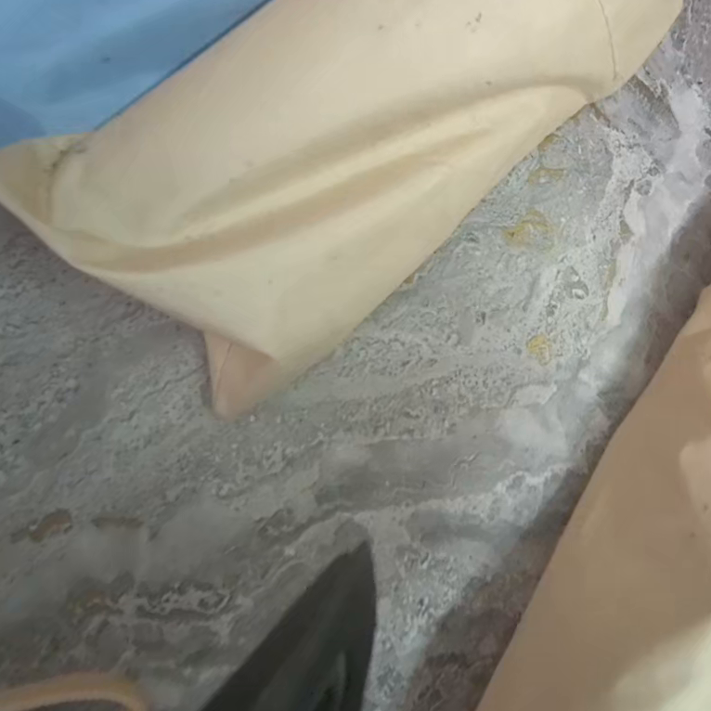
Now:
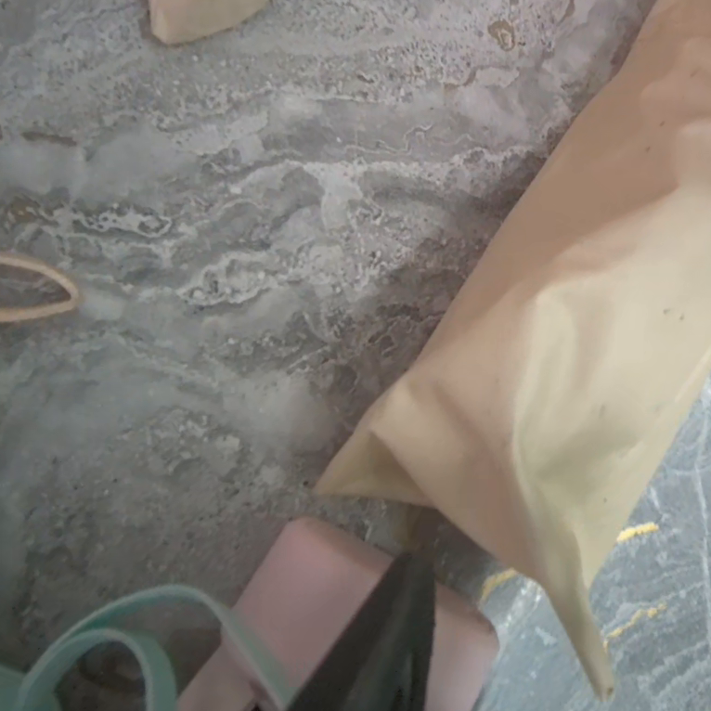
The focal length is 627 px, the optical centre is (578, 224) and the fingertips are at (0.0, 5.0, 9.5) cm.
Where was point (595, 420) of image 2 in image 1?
out of view
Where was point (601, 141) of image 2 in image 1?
[643, 498]
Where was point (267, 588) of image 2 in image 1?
out of view
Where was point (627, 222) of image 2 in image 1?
[679, 645]
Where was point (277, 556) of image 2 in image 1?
out of view
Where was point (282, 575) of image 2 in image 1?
out of view
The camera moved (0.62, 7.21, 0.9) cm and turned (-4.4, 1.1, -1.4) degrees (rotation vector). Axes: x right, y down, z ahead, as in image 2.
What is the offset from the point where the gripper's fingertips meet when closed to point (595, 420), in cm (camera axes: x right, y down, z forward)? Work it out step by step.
Match in image 1: out of view, so can't triangulate
Estimated depth ≈ 12.4 cm
Right of the camera ≈ 0.3 cm
Down from the camera ≈ 3.6 cm
Offset = (right, down, depth) - fingertips = (0.3, 3.6, 12.4) - (0.0, 5.0, 9.5) = (0.3, -1.4, 2.9) cm
Between the fingers? no
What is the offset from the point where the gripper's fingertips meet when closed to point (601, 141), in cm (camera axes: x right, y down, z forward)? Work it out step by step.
Match in image 1: (643, 498)
Lens distortion: small
Without the rotation = (643, 498) rotated by (4.4, -1.1, 1.4) degrees = (623, 443)
Parallax in y = 443 - 141 = 302 px
Pixels from centre = 443 - 224 = 219 px
Depth = (focal length · move down - pixels from centre · move ahead) / parallax = (627 · 7.21 - 219 · 0.9) / 302 = (4520.67 - 197.1) / 302 = 4323.57 / 302 = 14.3 cm
Right of the camera = (x - centre x) · depth / focal length = (601 - 578) · 14.3 / 627 = 0.5 cm
Down from the camera = (y - centre y) · depth / focal length = (141 - 224) · 14.3 / 627 = -1.9 cm
Offset = (right, down, depth) - fingertips = (0.5, -1.9, 14.3) - (0.0, 5.0, 9.5) = (0.5, -6.9, 4.8) cm
Between the fingers? no
